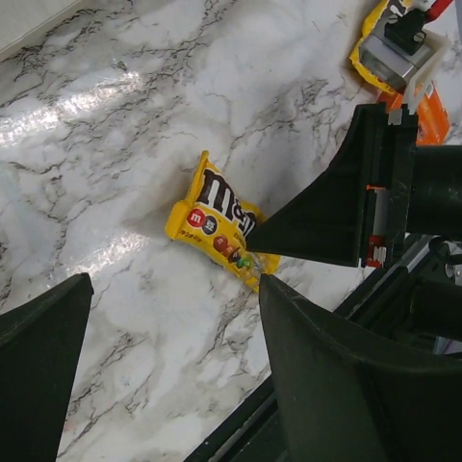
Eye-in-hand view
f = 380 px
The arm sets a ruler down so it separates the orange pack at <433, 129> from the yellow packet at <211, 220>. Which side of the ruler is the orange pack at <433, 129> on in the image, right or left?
right
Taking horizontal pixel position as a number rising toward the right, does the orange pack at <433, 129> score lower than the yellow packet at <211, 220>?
no
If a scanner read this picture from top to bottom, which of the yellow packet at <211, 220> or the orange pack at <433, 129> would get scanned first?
the orange pack
